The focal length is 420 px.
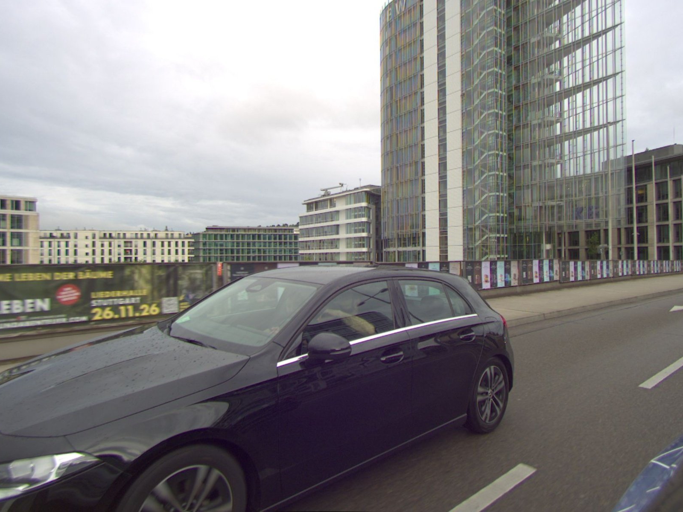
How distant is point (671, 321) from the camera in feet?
33.1

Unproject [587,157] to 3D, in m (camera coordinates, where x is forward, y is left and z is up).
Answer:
(71.32, -40.27, 15.63)

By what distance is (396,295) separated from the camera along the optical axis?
16.4 feet

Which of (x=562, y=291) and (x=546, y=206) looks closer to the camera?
(x=562, y=291)

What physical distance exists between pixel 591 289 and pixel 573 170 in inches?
2717

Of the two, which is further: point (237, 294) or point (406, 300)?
point (406, 300)

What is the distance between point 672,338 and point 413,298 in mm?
6508

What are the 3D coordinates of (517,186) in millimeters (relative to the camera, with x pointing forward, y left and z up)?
(80709, -32723, 12603)

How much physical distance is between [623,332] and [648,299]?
28.4ft

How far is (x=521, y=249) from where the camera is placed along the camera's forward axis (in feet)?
266

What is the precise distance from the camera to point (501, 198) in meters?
77.5

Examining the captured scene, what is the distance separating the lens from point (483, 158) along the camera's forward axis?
7964cm

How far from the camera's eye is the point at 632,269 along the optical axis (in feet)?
84.8

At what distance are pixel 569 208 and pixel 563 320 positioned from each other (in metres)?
76.9

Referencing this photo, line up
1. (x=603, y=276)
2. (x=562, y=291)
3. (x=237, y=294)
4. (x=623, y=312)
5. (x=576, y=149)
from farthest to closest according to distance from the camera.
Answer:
(x=576, y=149) > (x=603, y=276) > (x=562, y=291) > (x=623, y=312) > (x=237, y=294)

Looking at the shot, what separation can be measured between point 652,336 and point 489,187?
2914 inches

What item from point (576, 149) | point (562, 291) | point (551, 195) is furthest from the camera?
point (551, 195)

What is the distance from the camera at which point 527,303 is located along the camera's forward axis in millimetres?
12451

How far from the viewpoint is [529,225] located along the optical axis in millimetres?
79540

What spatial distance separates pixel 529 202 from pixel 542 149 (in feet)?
29.6

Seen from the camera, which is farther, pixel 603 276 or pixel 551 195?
pixel 551 195

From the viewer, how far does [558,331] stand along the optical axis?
8655mm

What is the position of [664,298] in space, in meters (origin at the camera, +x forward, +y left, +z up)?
(15.75, -11.55, -1.48)
